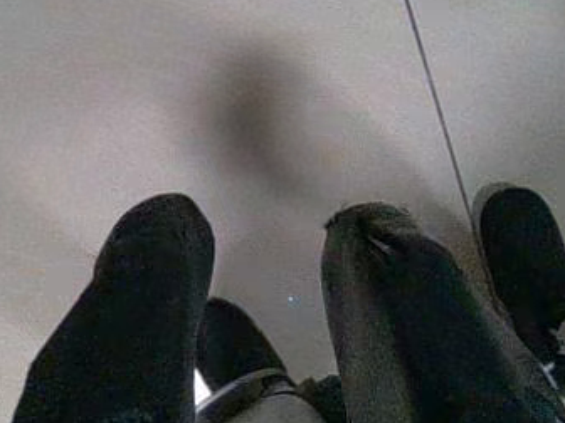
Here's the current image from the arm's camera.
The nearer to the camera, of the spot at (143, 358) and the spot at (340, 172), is the spot at (143, 358).
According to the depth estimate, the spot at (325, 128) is 635 millimetres from the camera.
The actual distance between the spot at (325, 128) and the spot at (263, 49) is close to 94 millimetres.
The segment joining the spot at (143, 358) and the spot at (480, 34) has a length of 646 millimetres.
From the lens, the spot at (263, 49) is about 636 millimetres away.
